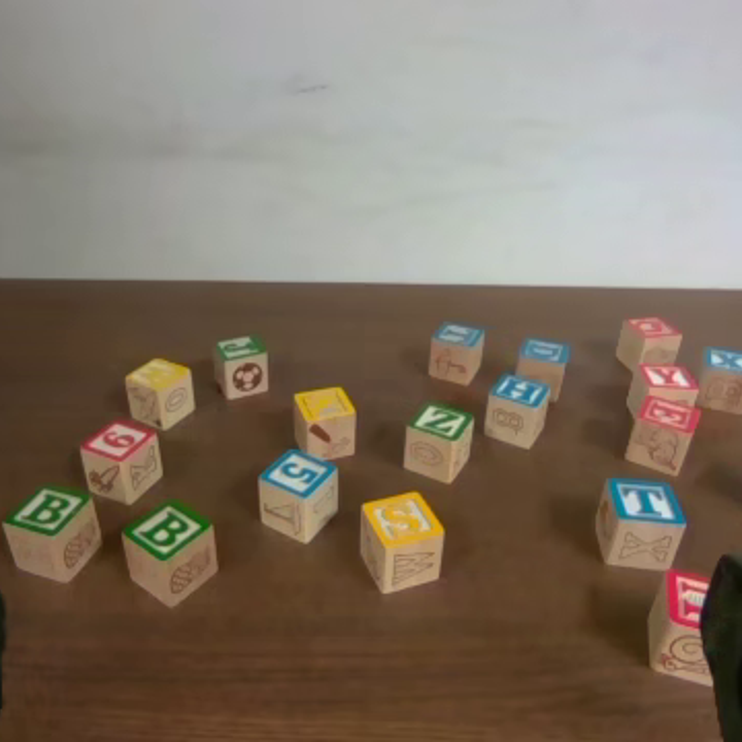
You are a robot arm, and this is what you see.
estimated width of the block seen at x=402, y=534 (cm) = 4.2
